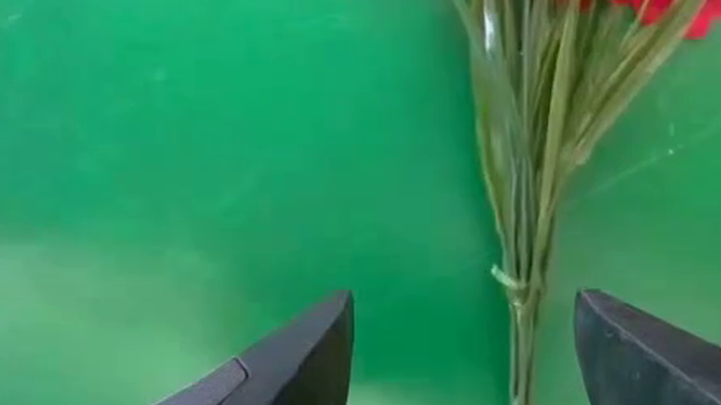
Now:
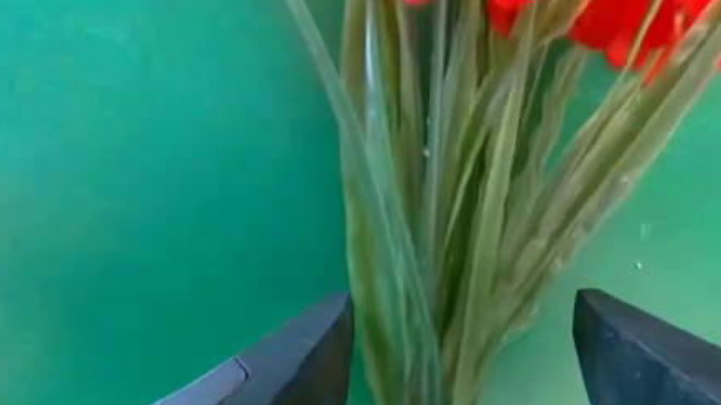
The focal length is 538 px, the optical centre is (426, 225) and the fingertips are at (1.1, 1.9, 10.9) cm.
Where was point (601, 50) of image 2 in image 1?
[628, 6]
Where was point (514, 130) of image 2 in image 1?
[573, 54]
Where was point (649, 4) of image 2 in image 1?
out of view
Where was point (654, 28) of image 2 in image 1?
out of view
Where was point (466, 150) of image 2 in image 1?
[543, 60]
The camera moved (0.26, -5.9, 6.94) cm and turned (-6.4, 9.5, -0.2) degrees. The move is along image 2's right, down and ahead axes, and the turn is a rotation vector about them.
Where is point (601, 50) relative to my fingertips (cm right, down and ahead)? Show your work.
In image 1: (628, 6)
Lens distortion: small
With the camera's turn undone = (628, 6) rotated by (6.4, -9.5, 0.2) degrees = (540, -55)
Shift in y = -55 − 50 = -105 px
Pixels from centre = -55 − 225 = -280 px
Depth = (focal length × move down − pixels from centre × move ahead) / shift = (538 × (-5.9) − (-280) × 6.94) / (-105) = (-3174.2 − (-1943.2)) / (-105) = -1231 / (-105) = 11.7 cm
Right of the camera = (x − centre x) × depth / focal length = (601 − 426) × 11.7 / 538 = 3.8 cm
Down from the camera = (y − centre y) × depth / focal length = (50 − 225) × 11.7 / 538 = -3.8 cm
From the fingertips = (right, down, depth) − fingertips = (3.8, -3.8, 11.7) − (1.1, 1.9, 10.9) = (2.7, -5.7, 0.8) cm
Between the fingers? no
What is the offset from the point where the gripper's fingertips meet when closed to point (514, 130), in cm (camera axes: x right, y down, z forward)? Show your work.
In image 1: (573, 54)
Lens distortion: small
With the camera's turn undone = (573, 54) rotated by (6.4, -9.5, 0.2) degrees = (485, -8)
Shift in y = -8 − 130 = -138 px
Pixels from centre = -8 − 225 = -233 px
Depth = (focal length × move down − pixels from centre × move ahead) / shift = (538 × (-5.9) − (-233) × 6.94) / (-138) = (-3174.2 − (-1617.02)) / (-138) = -1557.18 / (-138) = 11.3 cm
Right of the camera = (x − centre x) × depth / focal length = (514 − 426) × 11.3 / 538 = 1.8 cm
Down from the camera = (y − centre y) × depth / focal length = (130 − 225) × 11.3 / 538 = -2.0 cm
From the fingertips = (right, down, depth) − fingertips = (1.8, -2.0, 11.3) − (1.1, 1.9, 10.9) = (0.7, -3.9, 0.4) cm
Between the fingers? no
